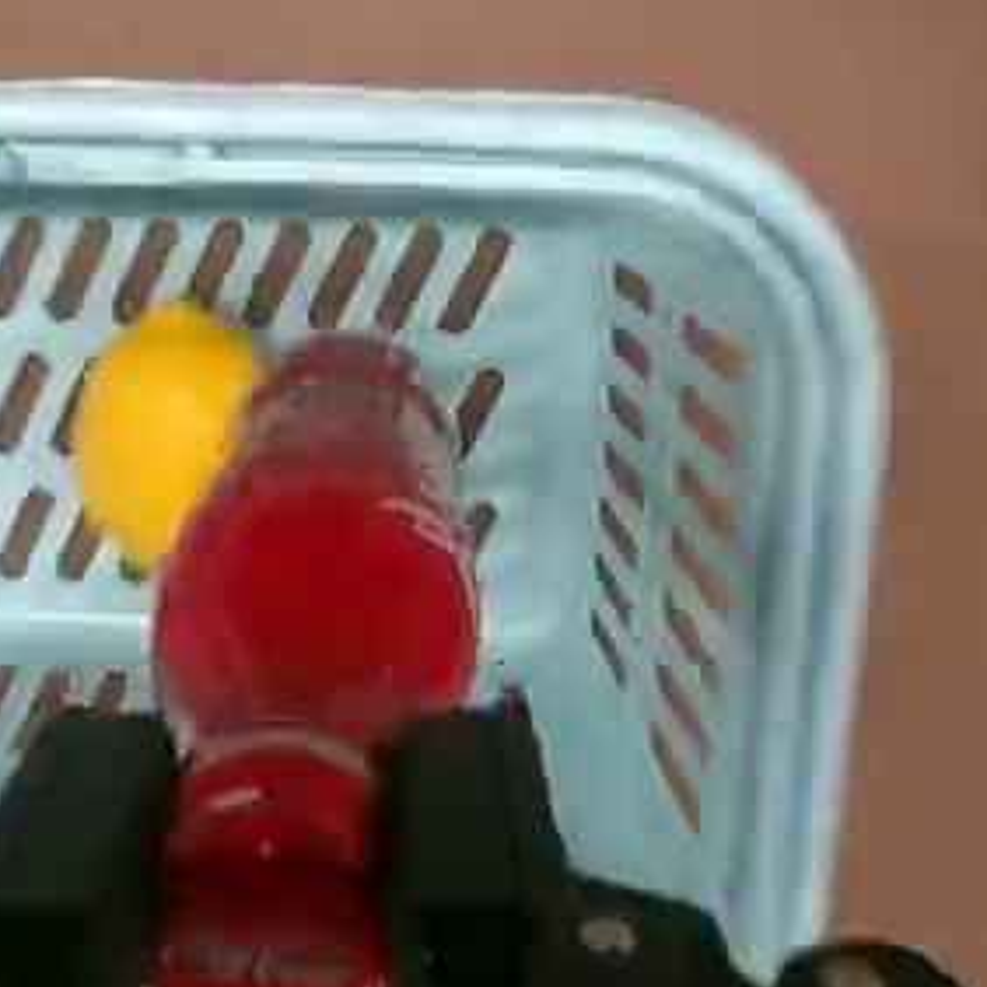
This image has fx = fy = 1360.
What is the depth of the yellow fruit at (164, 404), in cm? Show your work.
Physical span ≈ 7.5 cm
Opposite edges: (91, 522), (217, 320)
Span in the image = √((217 - 91)² + (522 - 320)²) = 238 px
Distance from the camera = focal length × physical span / span in the image = 1360 × 7.5 / 238 = 42.9 cm
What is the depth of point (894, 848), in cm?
49.4
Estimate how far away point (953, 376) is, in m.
0.451
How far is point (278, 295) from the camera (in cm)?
45.0
